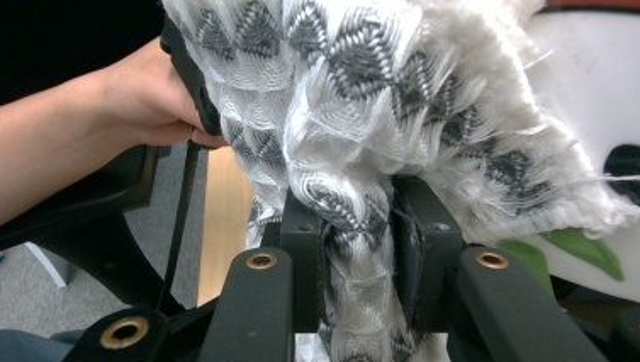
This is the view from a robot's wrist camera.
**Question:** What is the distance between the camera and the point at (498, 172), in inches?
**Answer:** 3.7 in

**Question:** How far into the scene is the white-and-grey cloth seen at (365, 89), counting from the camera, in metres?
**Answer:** 0.073 m

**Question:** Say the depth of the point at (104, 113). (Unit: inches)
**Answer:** 10.1 in

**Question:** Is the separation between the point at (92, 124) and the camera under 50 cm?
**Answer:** Yep

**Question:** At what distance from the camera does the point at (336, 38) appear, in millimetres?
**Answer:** 70 mm

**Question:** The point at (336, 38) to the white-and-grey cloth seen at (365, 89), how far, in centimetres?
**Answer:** 1.1 cm

